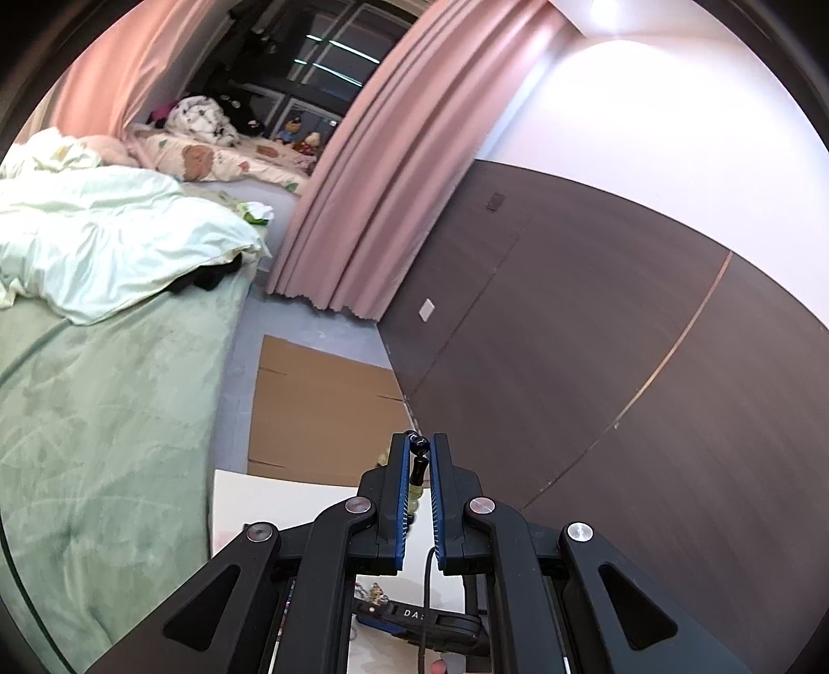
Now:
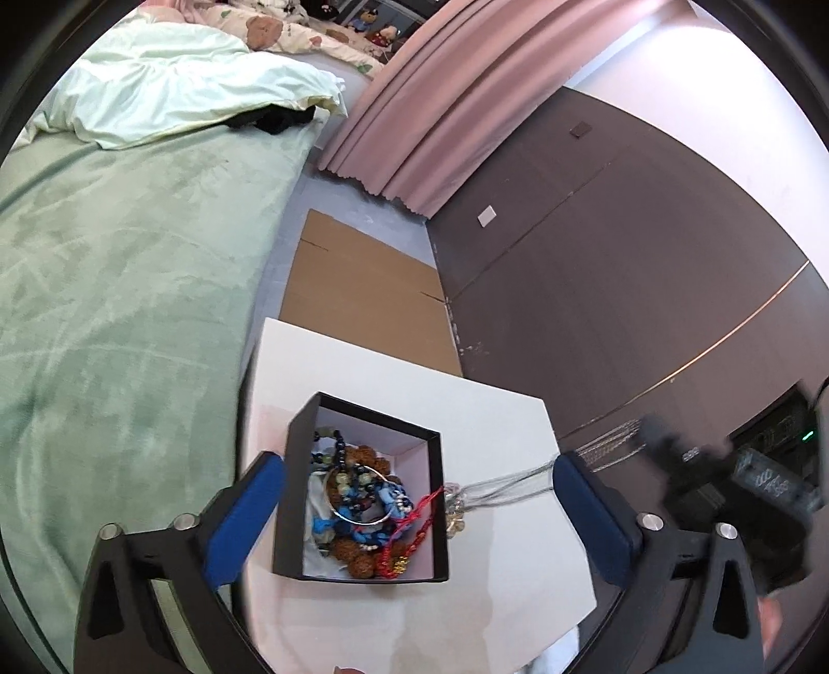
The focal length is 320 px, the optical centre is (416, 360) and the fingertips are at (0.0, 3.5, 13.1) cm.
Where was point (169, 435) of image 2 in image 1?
[162, 553]
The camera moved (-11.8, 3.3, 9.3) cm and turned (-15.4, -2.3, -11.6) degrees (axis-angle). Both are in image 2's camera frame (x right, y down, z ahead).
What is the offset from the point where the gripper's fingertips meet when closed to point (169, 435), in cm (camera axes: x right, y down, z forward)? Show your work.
In image 1: (162, 553)
Lens distortion: too large to triangulate
Depth ≈ 16.5 cm
Right of the camera ≈ -16.8 cm
Down from the camera ≈ 5.1 cm
From the fingertips = (right, down, depth) − fingertips = (-16.8, 5.1, 16.5) − (0.0, 3.5, 13.1) = (-16.8, 1.6, 3.4) cm
Would closing now pinch that exact spot? no
